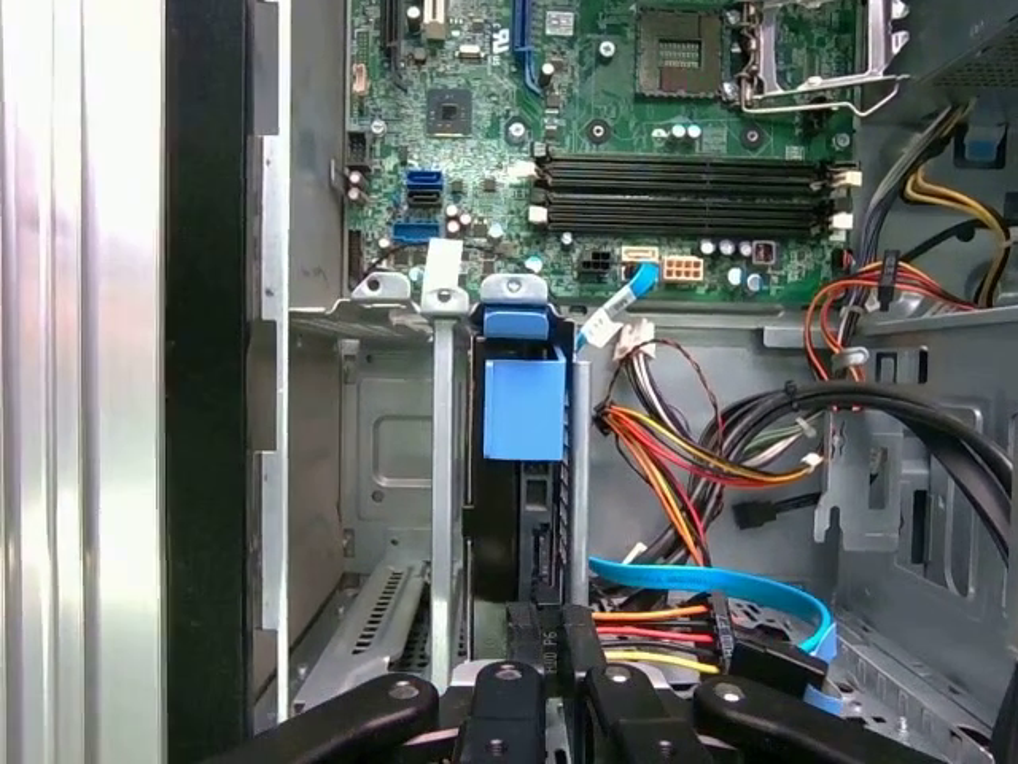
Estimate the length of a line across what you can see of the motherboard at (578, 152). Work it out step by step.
True span ~ 24.4 cm
Edge pixels: (345, 152), (851, 152)
Span in the image = 851 - 345 = 506 px
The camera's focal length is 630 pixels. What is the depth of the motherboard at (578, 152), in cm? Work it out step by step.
Distance = focal length * true span / span in the image = 630 * 24.4 / 506 = 30.4 cm
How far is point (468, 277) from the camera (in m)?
0.304
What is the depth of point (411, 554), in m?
0.321
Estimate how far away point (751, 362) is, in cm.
31.9
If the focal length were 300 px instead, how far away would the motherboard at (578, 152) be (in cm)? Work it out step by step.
Distance = focal length * true span / span in the image = 300 * 24.4 / 506 = 14.5 cm
